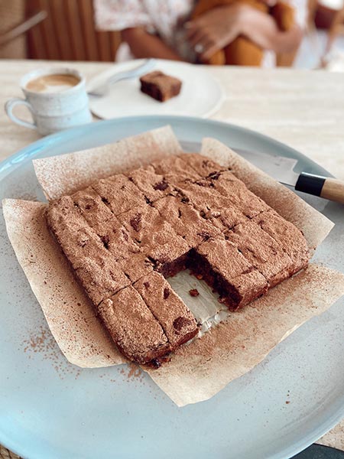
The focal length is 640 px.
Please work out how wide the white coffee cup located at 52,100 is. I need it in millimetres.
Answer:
75
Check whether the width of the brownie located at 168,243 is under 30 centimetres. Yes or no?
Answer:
yes
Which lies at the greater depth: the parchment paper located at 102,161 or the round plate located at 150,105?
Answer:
round plate
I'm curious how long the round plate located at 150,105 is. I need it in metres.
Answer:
0.175
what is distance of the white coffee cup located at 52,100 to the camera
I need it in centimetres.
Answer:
73.8
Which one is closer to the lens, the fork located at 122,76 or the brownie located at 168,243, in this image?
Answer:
brownie
